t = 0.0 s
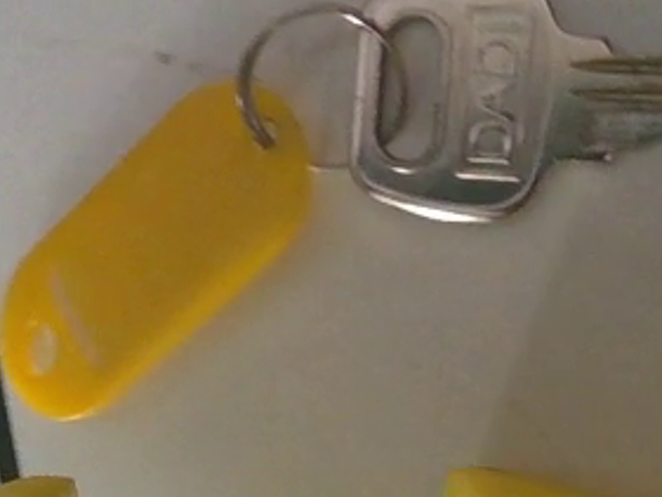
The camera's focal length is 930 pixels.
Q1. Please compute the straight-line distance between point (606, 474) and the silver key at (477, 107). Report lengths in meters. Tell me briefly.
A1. 0.037 meters or so.

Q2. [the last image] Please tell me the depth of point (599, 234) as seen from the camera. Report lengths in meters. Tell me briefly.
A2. Close to 0.092 meters.

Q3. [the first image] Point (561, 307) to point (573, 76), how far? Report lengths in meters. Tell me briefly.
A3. I'd say 0.022 meters.

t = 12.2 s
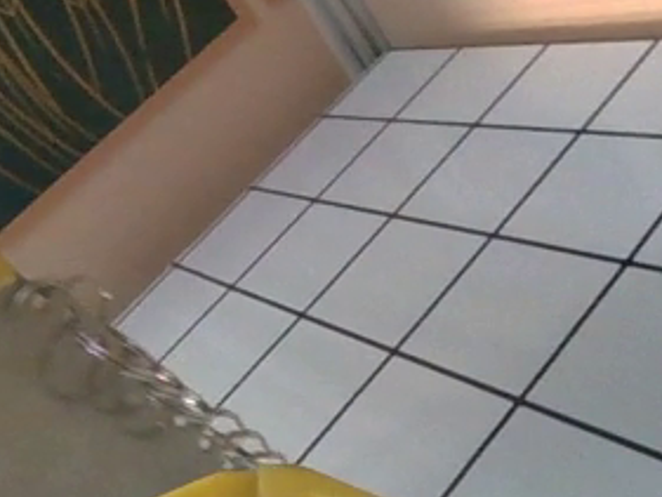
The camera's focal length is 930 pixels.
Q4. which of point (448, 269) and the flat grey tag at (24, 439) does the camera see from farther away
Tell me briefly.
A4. Point (448, 269) lies farther out.

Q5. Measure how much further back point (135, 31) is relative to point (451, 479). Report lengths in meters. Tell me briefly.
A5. About 0.347 meters.

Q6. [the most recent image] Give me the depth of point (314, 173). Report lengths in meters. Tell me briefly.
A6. 0.799 meters from the camera.

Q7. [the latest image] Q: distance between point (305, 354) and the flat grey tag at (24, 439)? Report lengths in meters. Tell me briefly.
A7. Estimated: 0.441 meters.

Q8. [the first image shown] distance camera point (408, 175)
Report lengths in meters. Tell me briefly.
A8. I'd say 0.097 meters.

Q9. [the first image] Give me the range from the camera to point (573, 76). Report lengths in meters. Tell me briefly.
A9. I'd say 0.092 meters.

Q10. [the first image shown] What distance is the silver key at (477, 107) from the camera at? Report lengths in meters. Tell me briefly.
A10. It's 0.095 meters away.

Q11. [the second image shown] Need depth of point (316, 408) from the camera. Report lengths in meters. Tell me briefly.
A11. Depth: 0.565 meters.

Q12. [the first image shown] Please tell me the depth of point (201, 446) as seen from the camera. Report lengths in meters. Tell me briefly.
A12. Looks like 0.108 meters.

